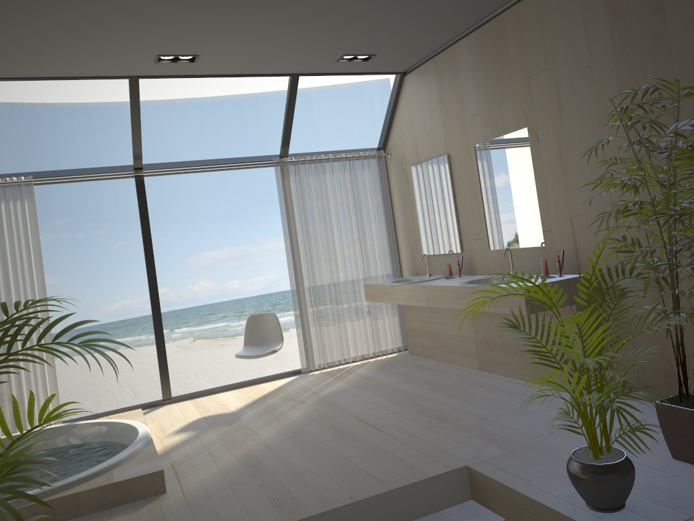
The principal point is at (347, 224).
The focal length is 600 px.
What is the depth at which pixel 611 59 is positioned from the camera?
11.8ft

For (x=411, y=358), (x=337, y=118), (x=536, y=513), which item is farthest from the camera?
(x=337, y=118)

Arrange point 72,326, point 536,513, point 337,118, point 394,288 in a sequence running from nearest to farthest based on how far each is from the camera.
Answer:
1. point 72,326
2. point 536,513
3. point 394,288
4. point 337,118

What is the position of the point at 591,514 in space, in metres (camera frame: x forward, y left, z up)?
(2.38, -0.97, -1.15)

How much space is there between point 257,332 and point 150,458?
6.64 feet

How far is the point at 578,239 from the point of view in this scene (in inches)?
157

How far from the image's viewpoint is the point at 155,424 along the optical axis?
4689 mm

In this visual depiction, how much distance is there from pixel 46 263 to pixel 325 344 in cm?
1073

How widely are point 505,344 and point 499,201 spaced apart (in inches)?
43.4

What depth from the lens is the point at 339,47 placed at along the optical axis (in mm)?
4795

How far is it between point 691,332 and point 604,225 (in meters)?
0.80

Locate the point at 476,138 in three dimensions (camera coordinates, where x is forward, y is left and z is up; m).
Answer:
(4.89, -1.05, 0.70)

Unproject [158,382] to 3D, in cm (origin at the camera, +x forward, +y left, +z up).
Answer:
(1501, 471, -394)

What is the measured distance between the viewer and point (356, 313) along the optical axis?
5.98 metres

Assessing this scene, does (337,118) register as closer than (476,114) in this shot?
No

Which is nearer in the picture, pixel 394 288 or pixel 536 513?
pixel 536 513

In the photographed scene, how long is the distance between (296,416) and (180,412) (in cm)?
119

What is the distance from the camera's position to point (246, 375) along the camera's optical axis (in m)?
15.7

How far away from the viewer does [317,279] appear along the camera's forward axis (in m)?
5.89

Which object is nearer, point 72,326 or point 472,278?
point 72,326

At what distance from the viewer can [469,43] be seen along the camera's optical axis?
4824mm

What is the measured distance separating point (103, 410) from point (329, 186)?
11.2m

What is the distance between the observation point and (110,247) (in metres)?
14.8
